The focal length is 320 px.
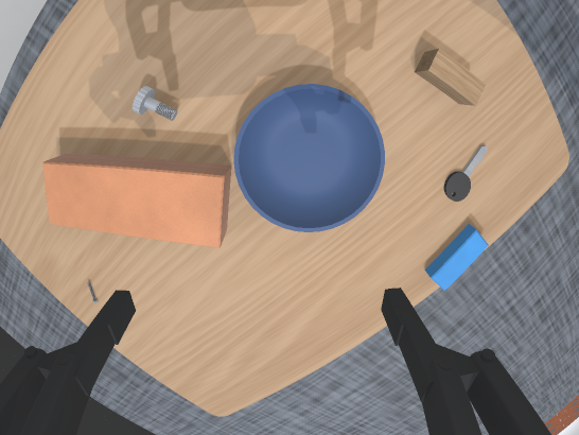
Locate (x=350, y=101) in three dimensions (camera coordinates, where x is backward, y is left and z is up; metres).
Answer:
(-0.181, -0.037, 0.071)

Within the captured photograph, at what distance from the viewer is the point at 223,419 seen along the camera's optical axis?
0.33 m

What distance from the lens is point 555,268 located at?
26.2 cm

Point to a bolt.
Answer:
(148, 103)

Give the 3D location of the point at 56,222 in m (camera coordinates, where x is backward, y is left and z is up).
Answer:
(-0.190, 0.173, -0.003)

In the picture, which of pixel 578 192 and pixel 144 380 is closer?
pixel 578 192

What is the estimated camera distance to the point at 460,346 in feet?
0.96

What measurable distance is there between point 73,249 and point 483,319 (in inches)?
16.07

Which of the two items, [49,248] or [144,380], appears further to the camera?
[144,380]

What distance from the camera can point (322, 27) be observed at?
0.18 m

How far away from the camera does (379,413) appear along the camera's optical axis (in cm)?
32.9

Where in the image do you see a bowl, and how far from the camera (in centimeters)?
(309, 158), 20.9 centimeters

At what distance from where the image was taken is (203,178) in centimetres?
18.4

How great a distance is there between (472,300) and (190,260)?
26.6cm

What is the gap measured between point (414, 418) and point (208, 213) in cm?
37.9

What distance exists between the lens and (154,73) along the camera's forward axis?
18.7cm

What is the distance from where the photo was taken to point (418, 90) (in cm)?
19.7

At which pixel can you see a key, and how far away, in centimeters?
(462, 178), 21.7 centimeters

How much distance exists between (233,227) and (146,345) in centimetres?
16.2

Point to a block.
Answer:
(140, 196)
